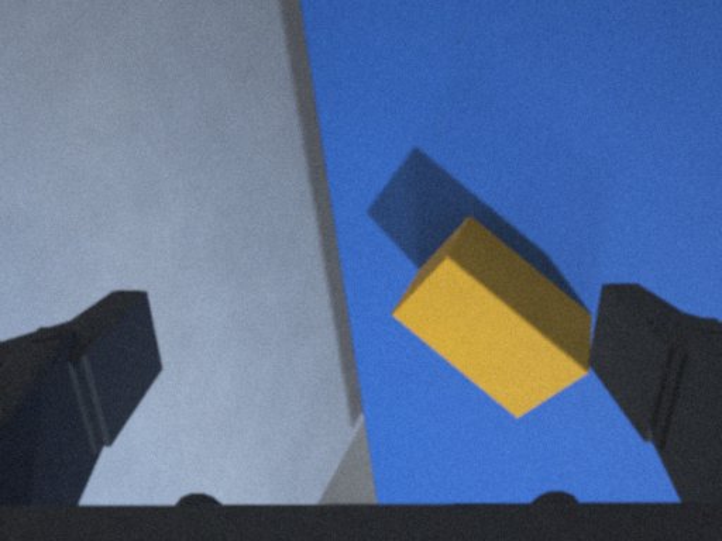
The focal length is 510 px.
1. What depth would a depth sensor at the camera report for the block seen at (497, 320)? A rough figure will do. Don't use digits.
twenty-five centimetres
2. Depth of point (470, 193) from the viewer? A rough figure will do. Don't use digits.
twenty-eight centimetres
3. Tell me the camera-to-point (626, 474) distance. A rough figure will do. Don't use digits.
thirty-three centimetres
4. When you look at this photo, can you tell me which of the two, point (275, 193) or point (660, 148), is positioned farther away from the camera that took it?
point (275, 193)
